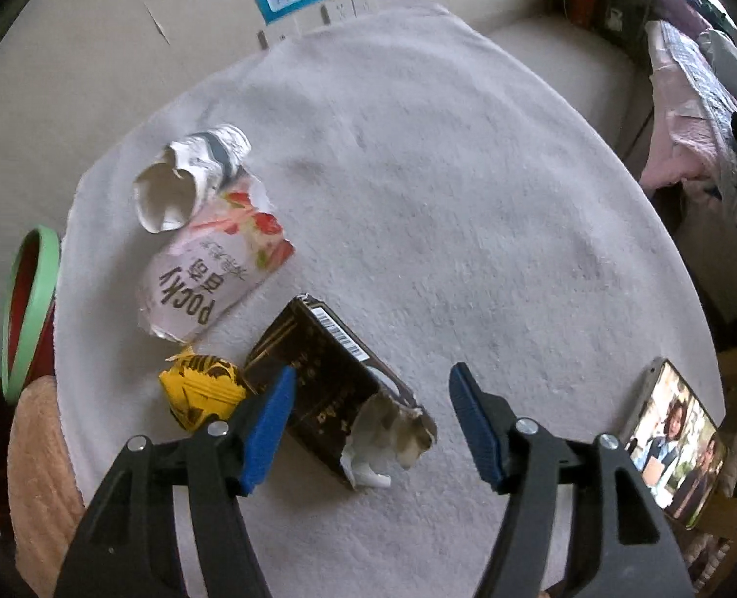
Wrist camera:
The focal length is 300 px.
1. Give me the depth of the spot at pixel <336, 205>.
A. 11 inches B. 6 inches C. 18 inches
B
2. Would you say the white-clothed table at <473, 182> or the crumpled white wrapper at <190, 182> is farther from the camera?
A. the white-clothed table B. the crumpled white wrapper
A
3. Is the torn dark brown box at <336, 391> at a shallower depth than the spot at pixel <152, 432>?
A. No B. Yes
B
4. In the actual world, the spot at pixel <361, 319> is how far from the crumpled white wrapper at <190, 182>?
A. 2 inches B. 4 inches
B
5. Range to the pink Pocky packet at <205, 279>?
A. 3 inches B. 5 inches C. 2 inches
B
